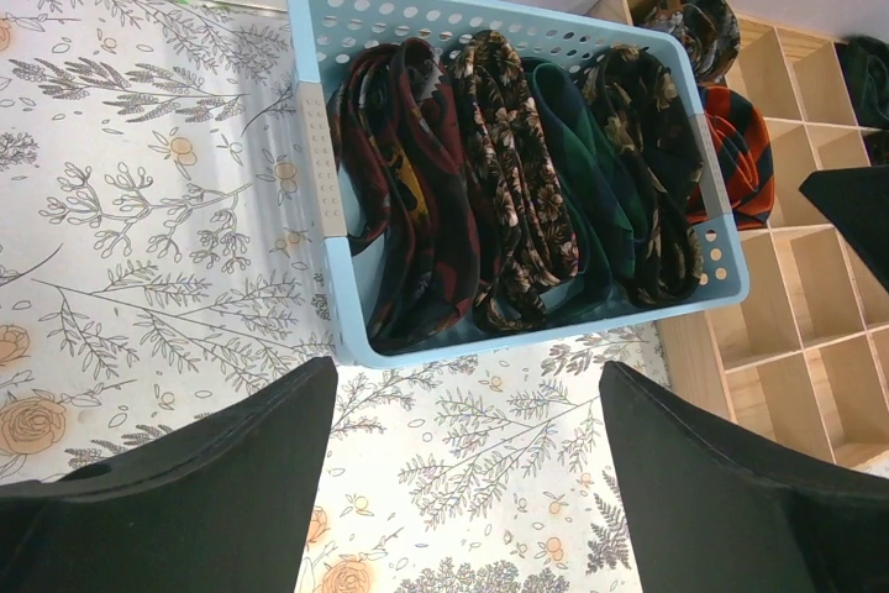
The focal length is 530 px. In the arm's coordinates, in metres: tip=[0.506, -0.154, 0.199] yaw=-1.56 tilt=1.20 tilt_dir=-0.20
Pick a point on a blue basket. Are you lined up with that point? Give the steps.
Blue basket: at (342, 31)
Where the gripper would land if lowered straight down: (322, 412)
Gap right in the image ≈ -0.020 m, ignoring height (the point only appears right of the landing spot because of the viewpoint)
Gap up in the image ≈ 0.216 m
Image right, in the arm's axes = (cos(yaw), sin(yaw)) = (cos(-1.56), sin(-1.56)) = (0.011, -1.000)
Image up, in the arm's axes = (-sin(yaw), cos(yaw)) = (1.000, 0.011)
Move = gap right · image right + gap up · image up = -0.020 · (0.011, -1.000) + 0.216 · (1.000, 0.011) = (0.216, 0.022) m
New position = tip + move = (0.506, -0.154) + (0.216, 0.022) = (0.722, -0.132) m
Length of the move = √(0.216² + 0.022²) = 0.217 m
Lined up (within 0.02 m)? 0.217 ≥ 0.02, so no
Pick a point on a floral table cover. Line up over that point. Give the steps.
Floral table cover: at (138, 281)
Where the gripper would land if lowered straight down: (322, 412)
Gap right in the image ≈ -0.102 m
Gap up in the image ≈ 0.064 m
Image right, in the arm's axes = (cos(yaw), sin(yaw)) = (cos(-1.56), sin(-1.56)) = (0.011, -1.000)
Image up, in the arm's axes = (-sin(yaw), cos(yaw)) = (1.000, 0.011)
Move = gap right · image right + gap up · image up = -0.102 · (0.011, -1.000) + 0.064 · (1.000, 0.011) = (0.063, 0.103) m
New position = tip + move = (0.506, -0.154) + (0.063, 0.103) = (0.569, -0.051) m
Length of the move = √(0.063² + 0.103²) = 0.121 m
Lined up already (within 0.02 m)? 0.121 ≥ 0.02, so no
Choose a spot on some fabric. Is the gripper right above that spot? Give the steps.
Fabric: at (742, 151)
Where the gripper would land if lowered straight down: (322, 412)
Gap right in the image ≈ 0.331 m
Gap up in the image ≈ 0.234 m
Image right, in the arm's axes = (cos(yaw), sin(yaw)) = (cos(-1.56), sin(-1.56)) = (0.011, -1.000)
Image up, in the arm's axes = (-sin(yaw), cos(yaw)) = (1.000, 0.011)
Move = gap right · image right + gap up · image up = 0.331 · (0.011, -1.000) + 0.234 · (1.000, 0.011) = (0.238, -0.328) m
New position = tip + move = (0.506, -0.154) + (0.238, -0.328) = (0.744, -0.482) m
Length of the move = √(0.238² + (-0.328)²) = 0.405 m
Lined up (within 0.02 m)? 0.405 ≥ 0.02, so no
